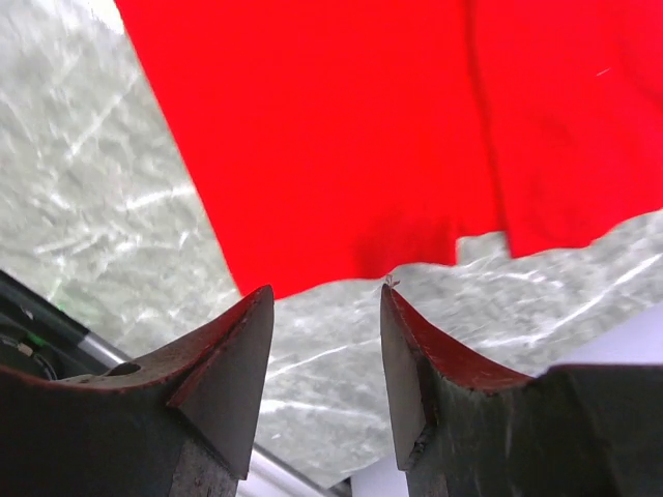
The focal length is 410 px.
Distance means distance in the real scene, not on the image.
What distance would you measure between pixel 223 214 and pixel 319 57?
3.73 inches

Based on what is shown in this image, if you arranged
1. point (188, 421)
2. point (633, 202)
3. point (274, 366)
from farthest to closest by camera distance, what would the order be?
point (274, 366)
point (633, 202)
point (188, 421)

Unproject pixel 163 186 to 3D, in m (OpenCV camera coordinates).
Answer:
(-0.092, -0.031, 0.213)

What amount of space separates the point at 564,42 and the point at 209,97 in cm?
17.1

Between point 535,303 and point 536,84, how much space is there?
14.4cm

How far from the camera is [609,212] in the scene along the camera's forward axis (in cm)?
23.7

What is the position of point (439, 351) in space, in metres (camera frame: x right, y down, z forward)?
(0.022, 0.023, 0.088)

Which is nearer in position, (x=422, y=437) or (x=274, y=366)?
(x=422, y=437)

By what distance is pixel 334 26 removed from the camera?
182 millimetres

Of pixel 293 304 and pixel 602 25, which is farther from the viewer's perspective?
pixel 293 304

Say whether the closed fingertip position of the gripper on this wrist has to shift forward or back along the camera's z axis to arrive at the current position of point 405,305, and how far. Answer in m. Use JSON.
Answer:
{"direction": "back", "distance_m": 0.027}

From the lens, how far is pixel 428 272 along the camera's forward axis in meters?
0.253

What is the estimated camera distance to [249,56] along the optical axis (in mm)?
184

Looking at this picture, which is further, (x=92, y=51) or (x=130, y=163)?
(x=130, y=163)

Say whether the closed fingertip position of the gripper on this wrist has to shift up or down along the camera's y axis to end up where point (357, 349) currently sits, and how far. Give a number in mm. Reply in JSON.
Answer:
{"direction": "down", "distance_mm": 52}

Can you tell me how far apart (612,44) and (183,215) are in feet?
0.761

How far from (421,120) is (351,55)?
0.047 m

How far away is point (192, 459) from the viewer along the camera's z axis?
7.1cm

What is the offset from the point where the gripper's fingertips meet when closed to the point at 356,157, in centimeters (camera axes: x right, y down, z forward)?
(1.4, -6.5, 6.3)

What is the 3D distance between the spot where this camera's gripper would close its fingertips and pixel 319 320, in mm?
118

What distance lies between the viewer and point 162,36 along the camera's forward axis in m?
0.179

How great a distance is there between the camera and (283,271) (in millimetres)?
241

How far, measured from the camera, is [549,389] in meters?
0.035

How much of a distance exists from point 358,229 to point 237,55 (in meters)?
0.107

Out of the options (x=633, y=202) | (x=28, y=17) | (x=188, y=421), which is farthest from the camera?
(x=633, y=202)

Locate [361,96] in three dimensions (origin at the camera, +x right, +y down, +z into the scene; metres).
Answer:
(0.010, -0.073, 0.198)

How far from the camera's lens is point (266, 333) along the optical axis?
0.447 feet
